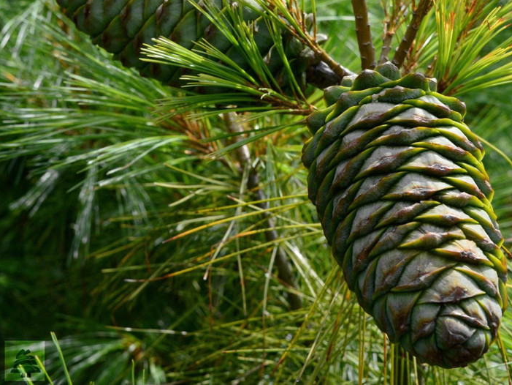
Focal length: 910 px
**Question:** To grasp the green pine cone @ [410, 213], what opening width is needed?
**Answer:** about 6.5 centimetres

